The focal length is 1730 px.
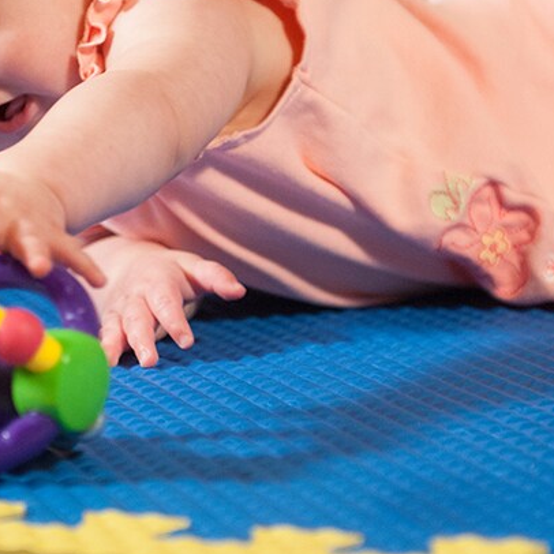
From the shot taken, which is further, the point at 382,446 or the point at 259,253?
the point at 259,253

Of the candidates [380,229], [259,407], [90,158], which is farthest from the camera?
[380,229]

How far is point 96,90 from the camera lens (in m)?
0.74

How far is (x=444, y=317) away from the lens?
100cm

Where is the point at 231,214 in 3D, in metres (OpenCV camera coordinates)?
(-0.03, -0.03, 0.96)

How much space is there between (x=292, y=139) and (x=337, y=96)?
4 centimetres

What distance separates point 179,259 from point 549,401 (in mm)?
249

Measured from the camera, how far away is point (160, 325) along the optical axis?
37.3 inches

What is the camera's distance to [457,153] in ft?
3.23

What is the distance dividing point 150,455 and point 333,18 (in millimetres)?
321

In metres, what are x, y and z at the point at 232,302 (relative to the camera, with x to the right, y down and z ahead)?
(-0.03, 0.02, 1.07)

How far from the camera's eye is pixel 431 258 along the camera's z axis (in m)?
1.00

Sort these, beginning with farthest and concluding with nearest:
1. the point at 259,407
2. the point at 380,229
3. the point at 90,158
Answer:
the point at 380,229, the point at 259,407, the point at 90,158

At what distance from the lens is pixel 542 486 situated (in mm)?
688

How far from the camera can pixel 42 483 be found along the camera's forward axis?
71cm

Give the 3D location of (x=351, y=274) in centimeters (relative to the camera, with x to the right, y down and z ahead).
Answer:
(4, 0, 101)

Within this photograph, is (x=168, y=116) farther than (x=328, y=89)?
No

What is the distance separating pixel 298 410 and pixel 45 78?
0.70ft

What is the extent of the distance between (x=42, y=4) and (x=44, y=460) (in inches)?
9.8

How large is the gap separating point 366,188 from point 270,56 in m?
0.09

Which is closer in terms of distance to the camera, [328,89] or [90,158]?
[90,158]

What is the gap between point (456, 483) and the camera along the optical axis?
69 centimetres

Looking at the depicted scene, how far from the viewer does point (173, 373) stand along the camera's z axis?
887 mm
